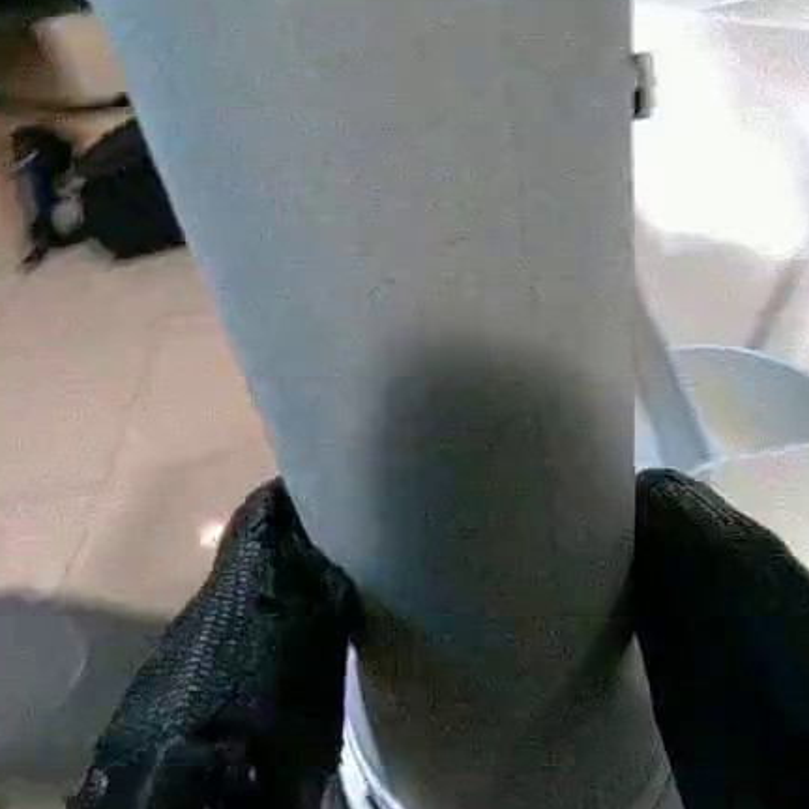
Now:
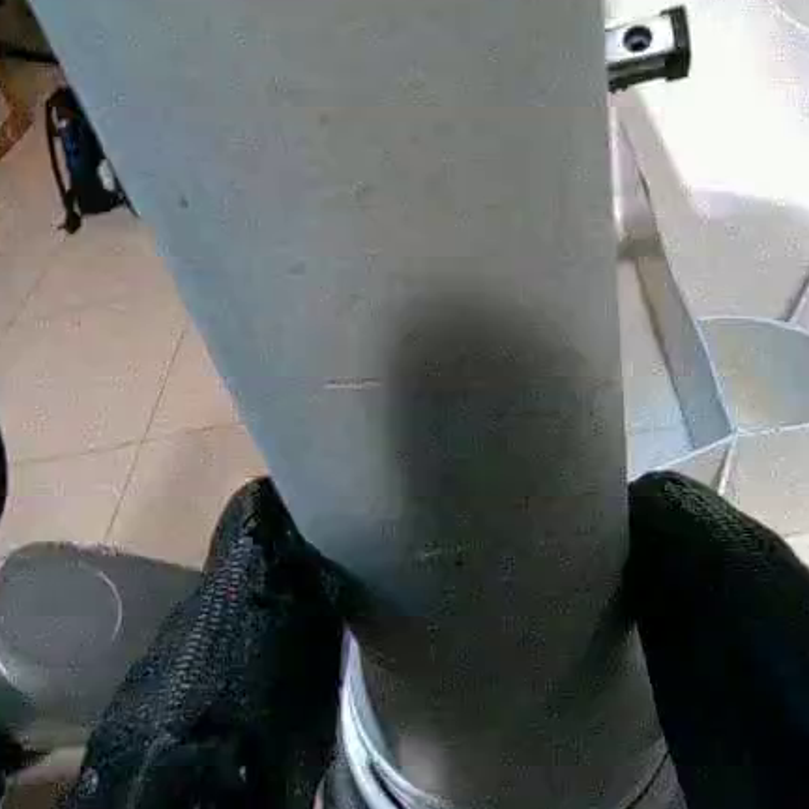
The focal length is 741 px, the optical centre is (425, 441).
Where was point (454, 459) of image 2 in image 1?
moved
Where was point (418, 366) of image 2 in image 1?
moved
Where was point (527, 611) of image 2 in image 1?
moved
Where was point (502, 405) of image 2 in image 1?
moved
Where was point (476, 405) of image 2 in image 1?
moved
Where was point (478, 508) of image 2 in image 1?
moved
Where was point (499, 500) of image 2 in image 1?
moved
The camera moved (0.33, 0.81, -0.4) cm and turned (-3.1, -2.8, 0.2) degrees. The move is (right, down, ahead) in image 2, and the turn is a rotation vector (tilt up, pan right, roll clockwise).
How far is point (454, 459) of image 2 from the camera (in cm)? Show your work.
In image 1: it moved, so can't triangulate
Depth by eye ≈ 7.5 cm
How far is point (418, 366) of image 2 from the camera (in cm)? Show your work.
In image 1: it moved, so can't triangulate
Depth by eye ≈ 6.9 cm
